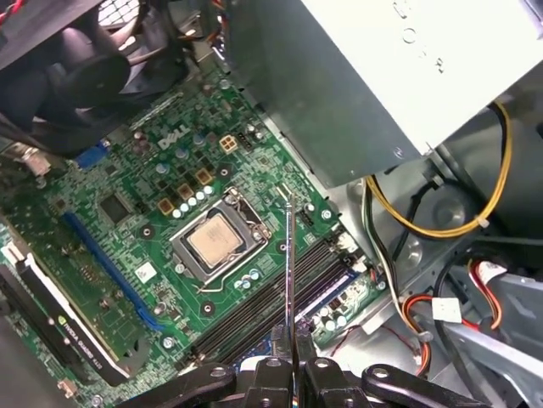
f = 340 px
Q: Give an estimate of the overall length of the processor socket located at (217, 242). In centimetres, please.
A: 7.0
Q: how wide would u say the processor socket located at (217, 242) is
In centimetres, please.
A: 4.9
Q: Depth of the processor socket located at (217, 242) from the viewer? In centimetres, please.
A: 25.7
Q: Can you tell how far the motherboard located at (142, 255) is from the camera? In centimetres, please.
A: 25.8
